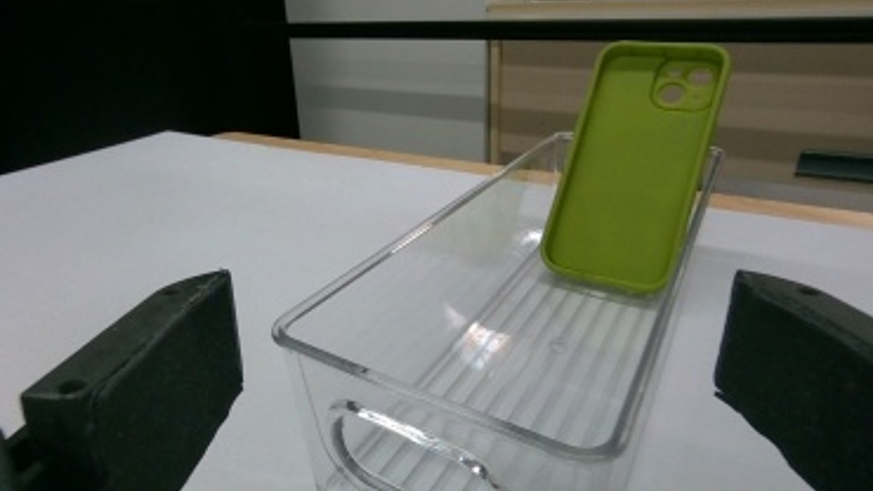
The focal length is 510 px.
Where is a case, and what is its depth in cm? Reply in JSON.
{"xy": [633, 166], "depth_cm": 30.4}
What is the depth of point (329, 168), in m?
0.52
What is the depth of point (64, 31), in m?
1.21
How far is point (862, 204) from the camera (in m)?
1.21
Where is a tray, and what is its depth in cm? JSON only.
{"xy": [451, 414], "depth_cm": 11.8}
